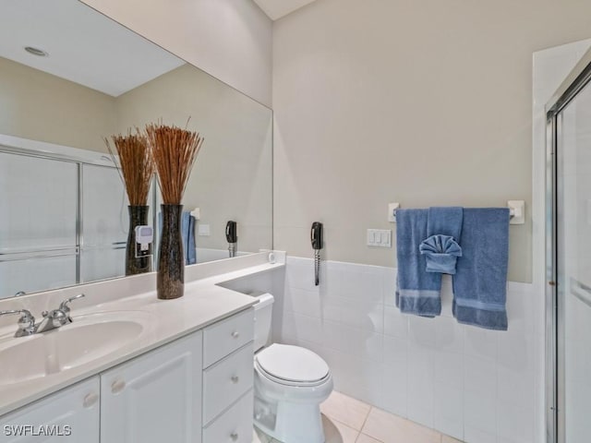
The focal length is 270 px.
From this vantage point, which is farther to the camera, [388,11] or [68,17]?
[388,11]

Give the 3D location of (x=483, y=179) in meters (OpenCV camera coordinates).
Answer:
(0.97, -0.22, 1.40)

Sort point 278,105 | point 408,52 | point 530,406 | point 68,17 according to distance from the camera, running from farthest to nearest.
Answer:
point 278,105 > point 408,52 > point 530,406 > point 68,17

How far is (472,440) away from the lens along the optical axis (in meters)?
1.43

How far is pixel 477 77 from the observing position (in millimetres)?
1401

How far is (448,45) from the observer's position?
58.0 inches

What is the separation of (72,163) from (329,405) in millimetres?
1889

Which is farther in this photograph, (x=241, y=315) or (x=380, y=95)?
(x=380, y=95)

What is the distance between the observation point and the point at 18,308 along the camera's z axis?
36.9 inches

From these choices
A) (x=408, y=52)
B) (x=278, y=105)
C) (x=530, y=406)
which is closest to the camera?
(x=530, y=406)

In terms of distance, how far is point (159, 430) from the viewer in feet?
2.87

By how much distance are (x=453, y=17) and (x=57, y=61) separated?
6.14 feet

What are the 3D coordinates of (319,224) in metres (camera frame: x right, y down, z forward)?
(0.17, 0.02, 1.85)

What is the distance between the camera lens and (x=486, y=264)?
4.35 feet

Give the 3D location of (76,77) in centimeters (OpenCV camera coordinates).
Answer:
(-90, -59, 111)

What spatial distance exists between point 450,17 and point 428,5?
15 centimetres

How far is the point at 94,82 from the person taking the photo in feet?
3.83

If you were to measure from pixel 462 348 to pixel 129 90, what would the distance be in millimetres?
2106

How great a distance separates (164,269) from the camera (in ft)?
4.10

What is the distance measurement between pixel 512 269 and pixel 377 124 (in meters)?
1.07

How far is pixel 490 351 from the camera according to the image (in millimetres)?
1385

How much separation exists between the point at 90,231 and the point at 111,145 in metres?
0.39
